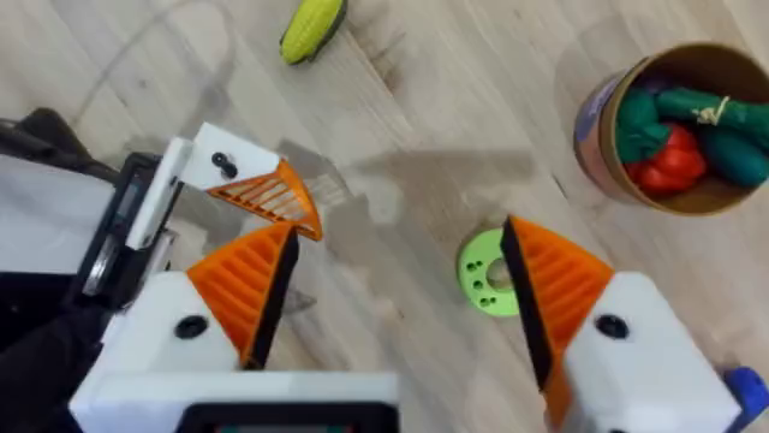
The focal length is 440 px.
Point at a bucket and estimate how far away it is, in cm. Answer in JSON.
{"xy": [705, 66], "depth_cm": 37.2}
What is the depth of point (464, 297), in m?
0.464
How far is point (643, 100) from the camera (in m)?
0.365
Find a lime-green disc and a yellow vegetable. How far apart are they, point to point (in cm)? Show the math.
Lime-green disc: at (489, 290), depth ~ 44.2 cm
Yellow vegetable: at (314, 25), depth ~ 40.3 cm
Gap across the image ~ 30.2 cm
Depth gap = 44.2 - 40.3 = 3.9 cm
Total distance = sqrt(gap across the image**2 + depth gap**2) = sqrt(30.2**2 + 3.9**2) = 30.5 cm
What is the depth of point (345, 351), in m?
0.472
